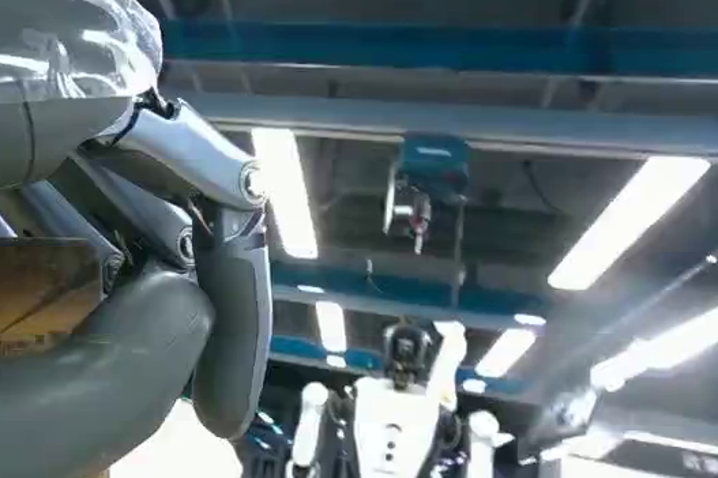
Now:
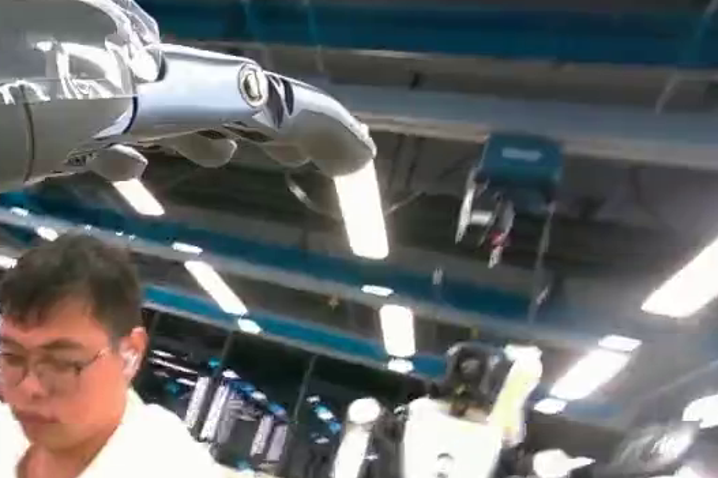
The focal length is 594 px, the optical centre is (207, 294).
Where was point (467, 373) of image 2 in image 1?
[404, 351]
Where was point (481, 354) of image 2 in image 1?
[413, 334]
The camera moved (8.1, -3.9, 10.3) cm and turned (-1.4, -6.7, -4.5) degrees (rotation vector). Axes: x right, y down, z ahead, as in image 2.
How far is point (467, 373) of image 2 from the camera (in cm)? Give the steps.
In image 1: (404, 351)
Lens distortion: small
Without the rotation = (404, 351) rotated by (1.4, 6.7, 4.5) degrees = (479, 357)
Disparity in y = 357 − 373 = -16 px
Pixels from centre = 357 − 294 = 63 px
Depth = (focal length × move down − pixels from centre × move ahead) ÷ disparity = (594 × (-3.9) − 63 × 10.3) ÷ (-16) = (-2316.6 − 648.9) ÷ (-16) = -2965.5 ÷ (-16) = 185.3 cm
